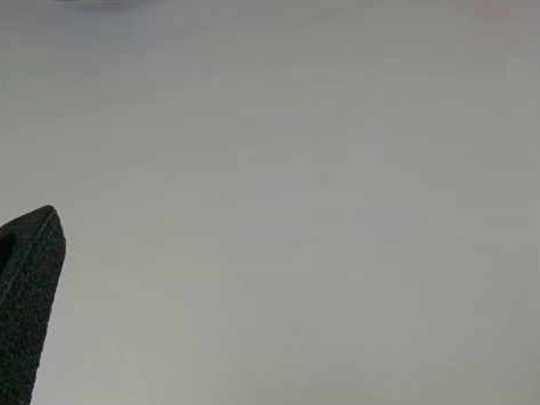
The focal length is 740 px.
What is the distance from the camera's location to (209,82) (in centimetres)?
42.4

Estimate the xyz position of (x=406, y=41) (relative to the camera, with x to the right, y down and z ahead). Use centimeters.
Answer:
(8.4, -9.7, 45.0)

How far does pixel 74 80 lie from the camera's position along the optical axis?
1.432ft

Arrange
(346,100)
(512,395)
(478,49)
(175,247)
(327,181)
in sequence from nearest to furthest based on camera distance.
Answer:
(512,395) → (175,247) → (327,181) → (346,100) → (478,49)

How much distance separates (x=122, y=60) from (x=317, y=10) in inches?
5.21

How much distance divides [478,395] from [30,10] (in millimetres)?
411

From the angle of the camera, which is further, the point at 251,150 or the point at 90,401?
the point at 251,150

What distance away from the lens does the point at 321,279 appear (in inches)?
11.63

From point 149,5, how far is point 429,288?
12.54 inches

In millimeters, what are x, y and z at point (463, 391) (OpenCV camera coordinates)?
(67, 66, 247)

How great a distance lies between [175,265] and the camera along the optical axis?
1.010 ft

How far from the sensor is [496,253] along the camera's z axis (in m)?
0.300

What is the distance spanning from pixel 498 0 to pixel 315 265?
0.277 metres

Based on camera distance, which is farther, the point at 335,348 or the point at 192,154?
the point at 192,154

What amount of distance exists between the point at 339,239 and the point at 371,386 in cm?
7.8

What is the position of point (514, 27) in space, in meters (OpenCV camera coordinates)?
(0.152, -0.108, 0.455)

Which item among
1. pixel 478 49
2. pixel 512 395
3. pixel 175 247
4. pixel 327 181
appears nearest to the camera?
pixel 512 395

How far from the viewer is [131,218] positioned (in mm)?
334

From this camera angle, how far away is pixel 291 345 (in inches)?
10.62

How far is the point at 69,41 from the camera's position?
477 mm

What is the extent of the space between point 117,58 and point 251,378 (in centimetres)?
26.0

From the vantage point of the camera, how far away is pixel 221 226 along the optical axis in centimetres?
32.5
